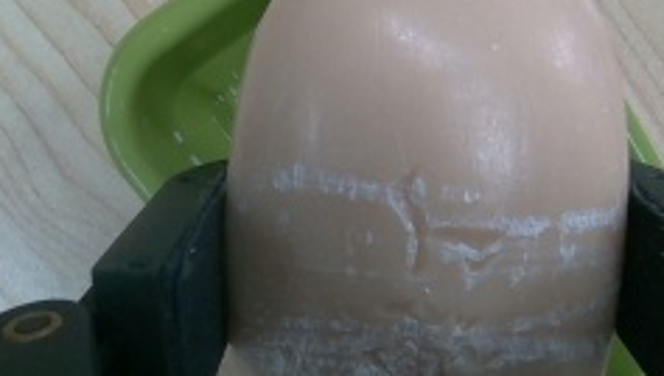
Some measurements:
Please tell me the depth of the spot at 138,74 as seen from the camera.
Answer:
11.9 centimeters
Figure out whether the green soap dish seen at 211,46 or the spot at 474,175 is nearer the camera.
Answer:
The spot at 474,175
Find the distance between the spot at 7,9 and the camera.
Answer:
15.0 centimeters
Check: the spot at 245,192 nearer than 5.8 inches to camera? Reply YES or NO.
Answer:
YES
